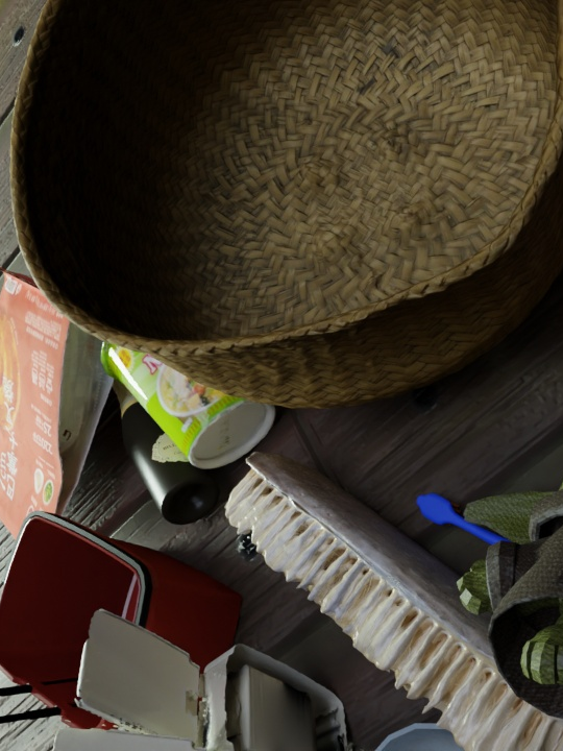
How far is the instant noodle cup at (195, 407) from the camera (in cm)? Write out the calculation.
Edge pixels: (101, 357), (271, 428)
Physical size ≈ 13.2 cm
Size in pixels = √((271 - 101)² + (428 - 357)²) = 184 px
Focal length ≈ 960 px
Depth = focal length × physical size / size in pixels = 960 × 13.2 / 184 = 68.9 cm
